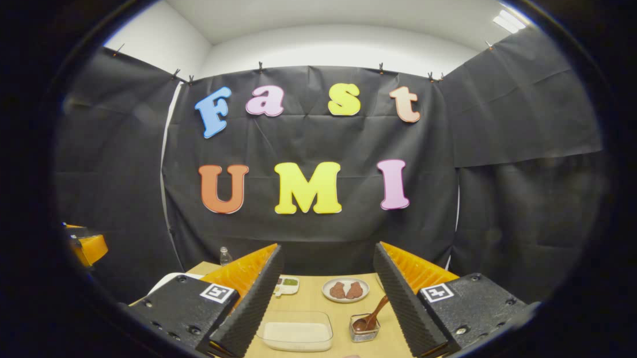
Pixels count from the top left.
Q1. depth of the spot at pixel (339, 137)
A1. 40.8 in

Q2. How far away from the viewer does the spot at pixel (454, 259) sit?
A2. 32.6 in

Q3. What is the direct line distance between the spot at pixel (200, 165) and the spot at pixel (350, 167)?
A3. 34.2 in

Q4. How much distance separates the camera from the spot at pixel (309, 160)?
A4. 40.3 in

